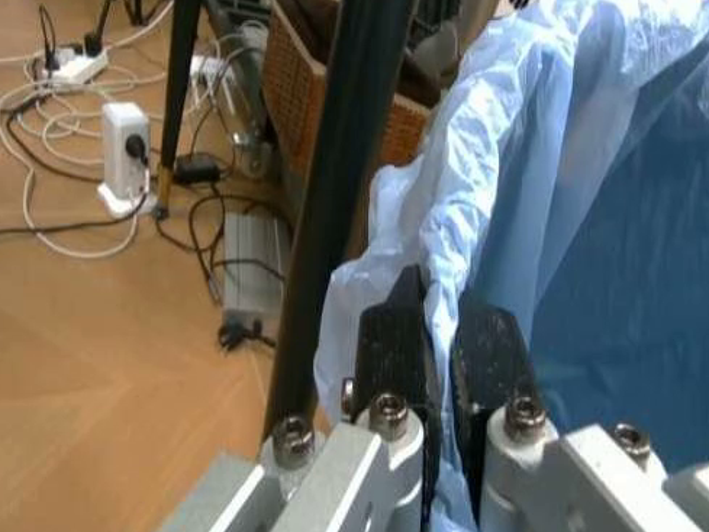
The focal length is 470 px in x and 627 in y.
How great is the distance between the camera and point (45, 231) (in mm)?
949

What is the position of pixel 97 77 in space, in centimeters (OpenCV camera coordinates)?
(-73.8, -40.8, 143.9)

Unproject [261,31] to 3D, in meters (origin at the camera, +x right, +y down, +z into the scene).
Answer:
(-0.319, -0.615, 1.705)

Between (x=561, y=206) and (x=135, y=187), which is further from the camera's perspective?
(x=135, y=187)

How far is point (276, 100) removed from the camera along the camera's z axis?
3.748 ft

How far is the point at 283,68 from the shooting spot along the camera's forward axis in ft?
3.634

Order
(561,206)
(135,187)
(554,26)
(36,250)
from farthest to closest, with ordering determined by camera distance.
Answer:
(135,187) > (36,250) > (561,206) > (554,26)

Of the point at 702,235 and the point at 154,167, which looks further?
the point at 154,167

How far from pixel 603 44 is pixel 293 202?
107.6 cm

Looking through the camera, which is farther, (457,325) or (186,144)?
(186,144)

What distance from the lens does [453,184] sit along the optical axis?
0.338ft

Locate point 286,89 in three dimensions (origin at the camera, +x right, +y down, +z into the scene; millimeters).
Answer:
(-149, -296, 1083)

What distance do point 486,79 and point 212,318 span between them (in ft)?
2.768

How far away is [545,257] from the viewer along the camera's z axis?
178 millimetres

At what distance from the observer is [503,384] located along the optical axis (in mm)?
84

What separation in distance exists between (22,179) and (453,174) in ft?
3.861

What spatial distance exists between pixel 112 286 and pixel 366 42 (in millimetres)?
755

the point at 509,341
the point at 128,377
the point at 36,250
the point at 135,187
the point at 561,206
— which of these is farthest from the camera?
the point at 135,187

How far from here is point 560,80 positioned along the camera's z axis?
128 millimetres

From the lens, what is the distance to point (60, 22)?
164.1 cm

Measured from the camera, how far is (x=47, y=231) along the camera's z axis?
0.950 metres

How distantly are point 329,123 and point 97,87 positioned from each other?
131.4 centimetres

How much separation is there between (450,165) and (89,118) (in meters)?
1.384
